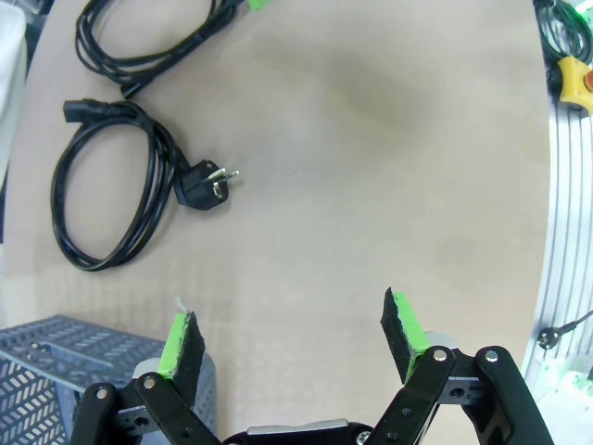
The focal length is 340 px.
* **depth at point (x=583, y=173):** 0.402m
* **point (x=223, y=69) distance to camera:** 0.278m
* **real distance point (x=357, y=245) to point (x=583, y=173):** 0.448m
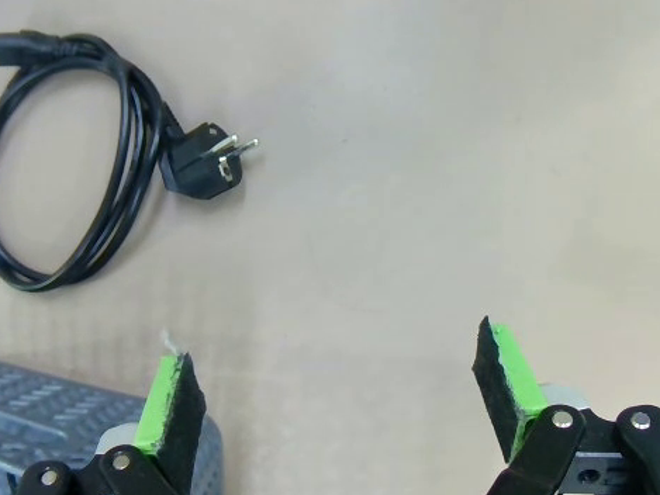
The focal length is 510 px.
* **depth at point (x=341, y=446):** 0.288m
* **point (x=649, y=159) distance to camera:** 0.264m
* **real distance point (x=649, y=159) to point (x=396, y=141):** 0.157m
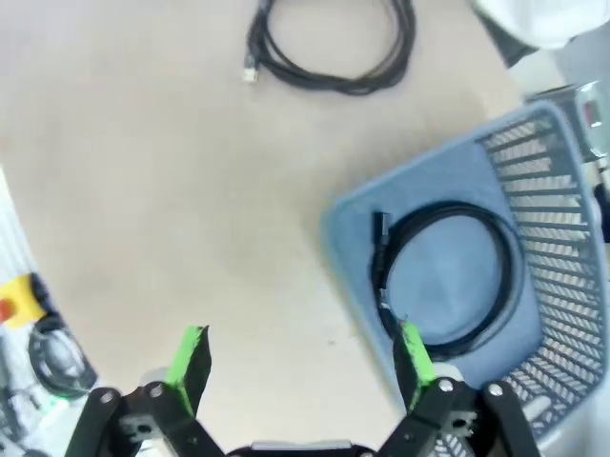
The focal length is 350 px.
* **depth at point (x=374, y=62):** 0.315m
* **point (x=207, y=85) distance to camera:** 0.306m
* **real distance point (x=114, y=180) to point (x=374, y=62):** 0.289m
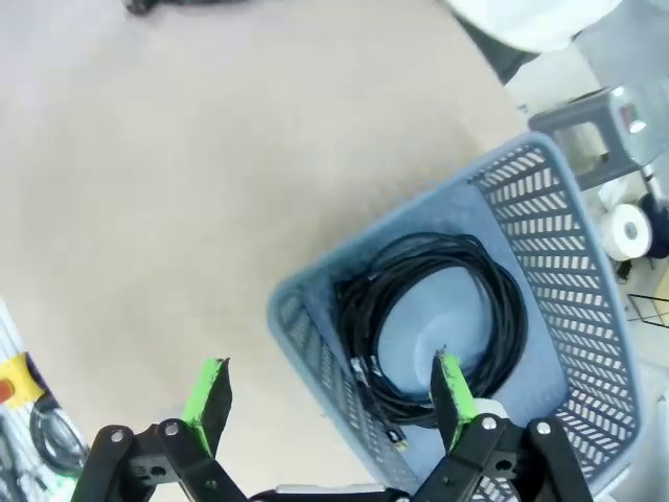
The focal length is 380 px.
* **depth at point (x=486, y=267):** 0.333m
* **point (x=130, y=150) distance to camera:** 0.318m
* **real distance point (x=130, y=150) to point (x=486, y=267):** 0.358m
